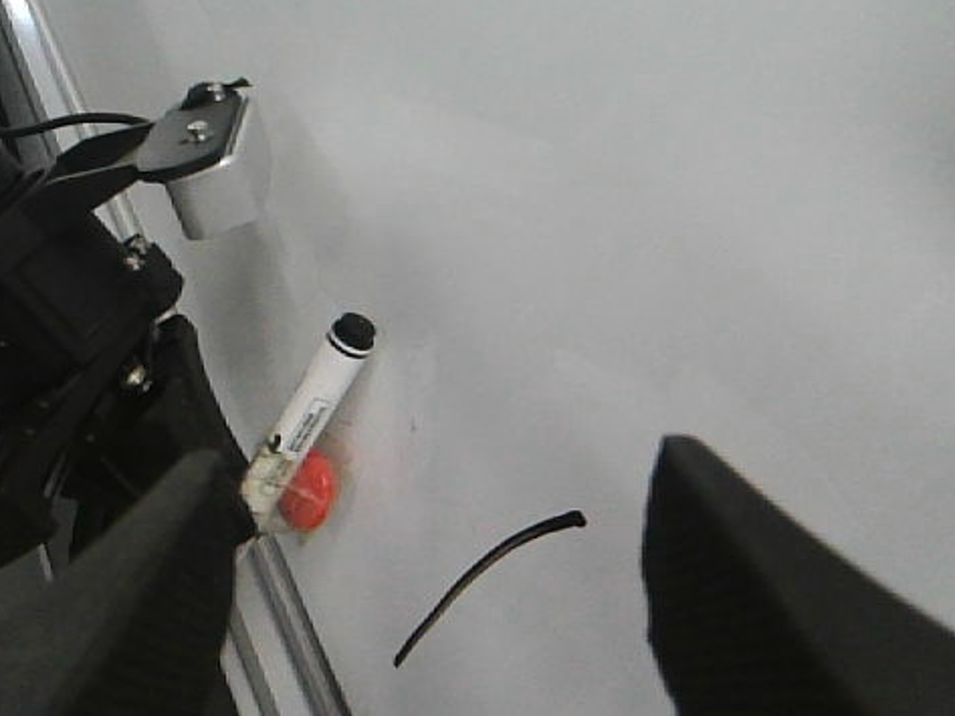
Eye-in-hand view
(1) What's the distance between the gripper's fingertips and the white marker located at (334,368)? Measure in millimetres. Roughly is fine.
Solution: 228mm
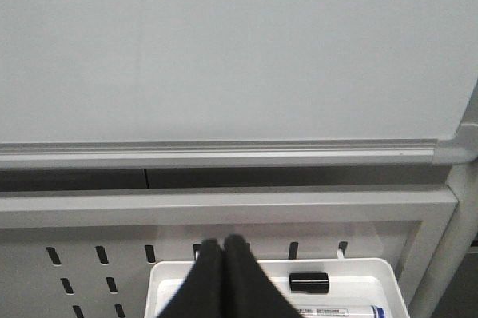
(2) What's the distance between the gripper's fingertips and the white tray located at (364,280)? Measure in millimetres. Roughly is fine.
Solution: 254mm
